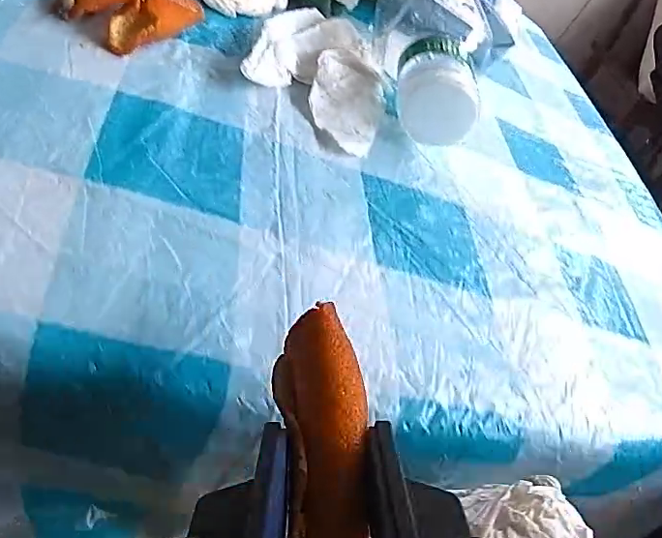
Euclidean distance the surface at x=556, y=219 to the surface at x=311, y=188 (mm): 161
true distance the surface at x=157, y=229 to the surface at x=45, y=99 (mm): 74
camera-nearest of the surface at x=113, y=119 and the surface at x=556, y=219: surface at x=113, y=119
